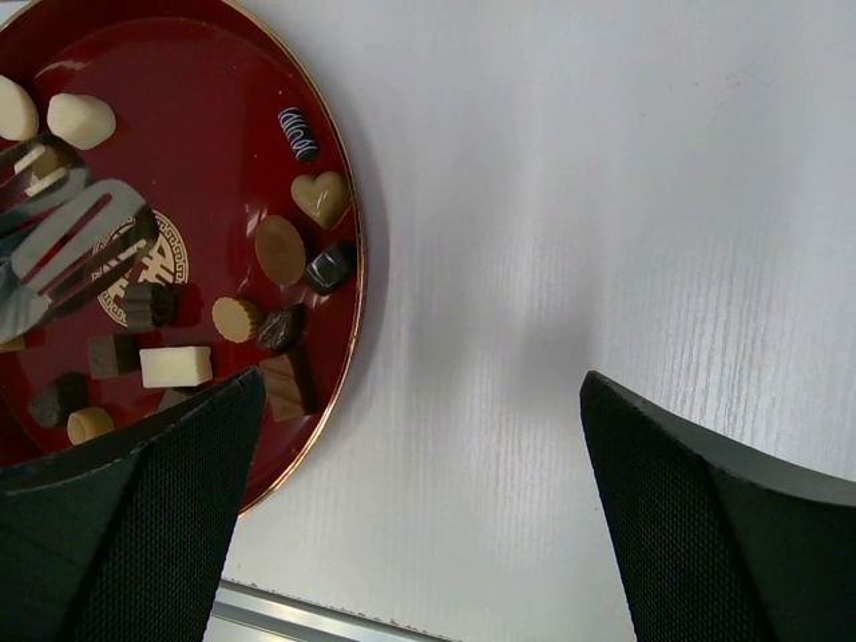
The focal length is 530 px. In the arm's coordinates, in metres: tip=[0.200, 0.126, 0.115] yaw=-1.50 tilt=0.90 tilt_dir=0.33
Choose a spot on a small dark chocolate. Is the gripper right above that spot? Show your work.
Small dark chocolate: at (331, 268)
Where the gripper would land: (491, 354)
Offset right in the picture ~ -0.069 m
Offset up in the picture ~ 0.040 m
Picture right, in the arm's axes = (cos(yaw), sin(yaw)) = (cos(-1.50), sin(-1.50)) = (0.071, -0.997)
Picture up, in the arm's axes = (-sin(yaw), cos(yaw)) = (0.997, 0.071)
Move = offset right * picture right + offset up * picture up = -0.069 * (0.071, -0.997) + 0.040 * (0.997, 0.071) = (0.035, 0.072) m
Goal = tip + move = (0.200, 0.126) + (0.035, 0.072) = (0.235, 0.198) m
Length of the move = sqrt(0.035**2 + 0.072**2) = 0.080 m
Lined up (within 0.02 m)? 0.080 >= 0.02, so no
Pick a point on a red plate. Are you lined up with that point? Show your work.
Red plate: at (197, 80)
Where the gripper would land: (491, 354)
Offset right in the picture ~ -0.161 m
Offset up in the picture ~ 0.145 m
Picture right, in the arm's axes = (cos(yaw), sin(yaw)) = (cos(-1.50), sin(-1.50)) = (0.071, -0.997)
Picture up, in the arm's axes = (-sin(yaw), cos(yaw)) = (0.997, 0.071)
Move = offset right * picture right + offset up * picture up = -0.161 * (0.071, -0.997) + 0.145 * (0.997, 0.071) = (0.133, 0.171) m
Goal = tip + move = (0.200, 0.126) + (0.133, 0.171) = (0.333, 0.297) m
Length of the move = sqrt(0.133**2 + 0.171**2) = 0.217 m
Lined up (within 0.02 m)? 0.217 >= 0.02, so no
